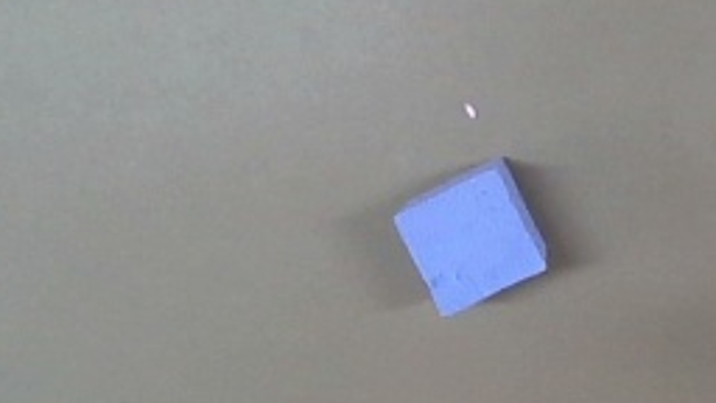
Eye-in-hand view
Depth to the light blue block at column 474, row 236, please. Answer in meters. Digits only.
=> 0.568
Is the light blue block at column 474, row 236's width bigger than 0.027m?
=> yes
